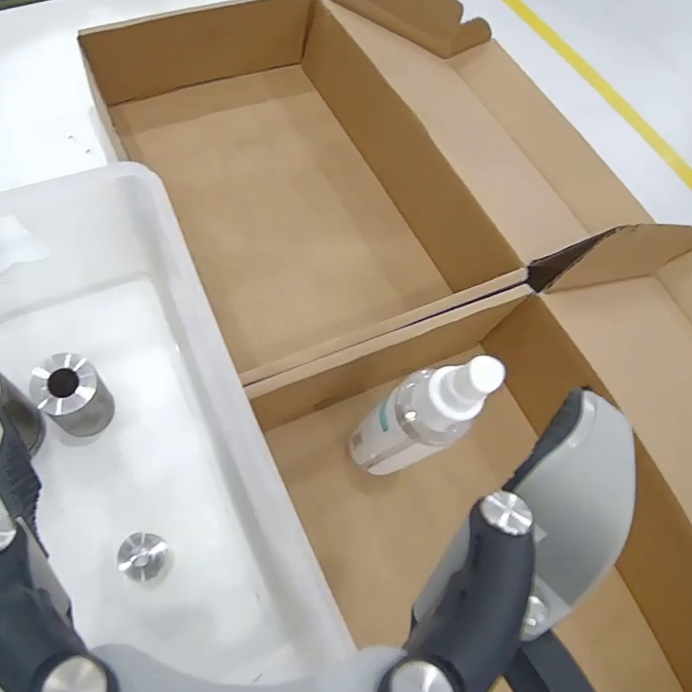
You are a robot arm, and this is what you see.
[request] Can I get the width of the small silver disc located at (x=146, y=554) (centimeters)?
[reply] I'd say 3 cm.
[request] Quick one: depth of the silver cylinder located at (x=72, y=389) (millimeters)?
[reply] Around 270 mm.
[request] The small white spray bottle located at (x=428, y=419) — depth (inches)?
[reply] Around 8 in.
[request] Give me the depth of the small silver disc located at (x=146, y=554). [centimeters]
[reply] The depth is 23 cm.
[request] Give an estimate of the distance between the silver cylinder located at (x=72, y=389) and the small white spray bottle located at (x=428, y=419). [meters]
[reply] Close to 0.20 m.
